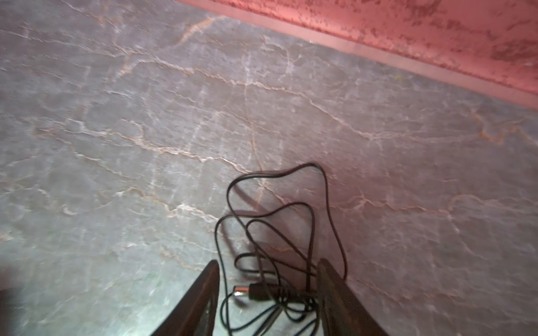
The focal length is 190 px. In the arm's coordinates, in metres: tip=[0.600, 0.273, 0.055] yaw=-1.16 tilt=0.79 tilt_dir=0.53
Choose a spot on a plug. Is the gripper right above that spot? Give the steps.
Plug: pixel (255, 290)
Where the gripper would land: (269, 259)
Offset right in the image ≈ -0.009 m
Offset up in the image ≈ -0.017 m
Image right, in the arm's axes = (cos(yaw), sin(yaw)) = (cos(-1.16), sin(-1.16)) = (0.399, -0.917)
Image up, in the arm's axes = (-sin(yaw), cos(yaw)) = (0.917, 0.399)
Move = offset right · image right + offset up · image up = -0.009 · (0.399, -0.917) + (-0.017) · (0.917, 0.399) = (-0.019, 0.001) m
Target = tip + move = (0.600, 0.273) + (-0.019, 0.001) = (0.581, 0.274) m
Distance to move = √((-0.019)² + 0.001²) = 0.019 m
Lined up (within 0.02 m)? 0.019 < 0.02, so yes
